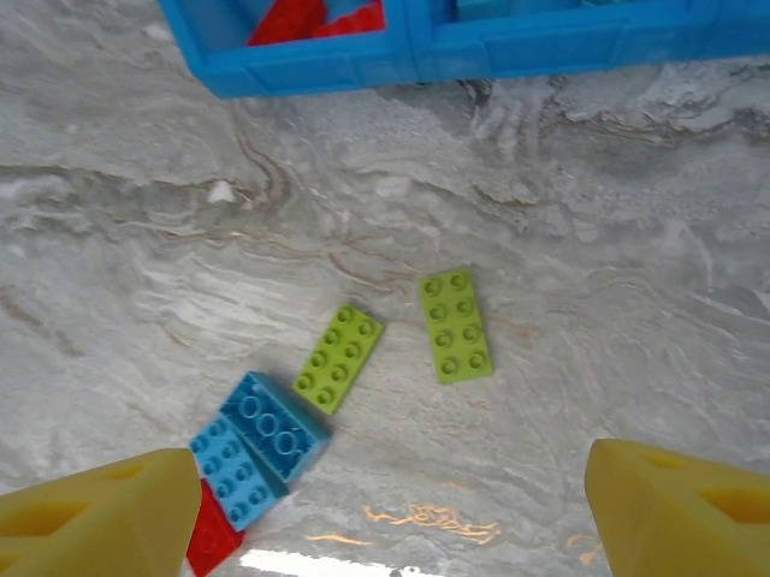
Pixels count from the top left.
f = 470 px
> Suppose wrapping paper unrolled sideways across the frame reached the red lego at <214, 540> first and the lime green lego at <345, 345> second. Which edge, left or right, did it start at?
left
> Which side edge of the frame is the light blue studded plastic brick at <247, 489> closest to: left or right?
left
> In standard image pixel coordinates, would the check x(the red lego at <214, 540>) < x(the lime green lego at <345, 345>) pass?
yes
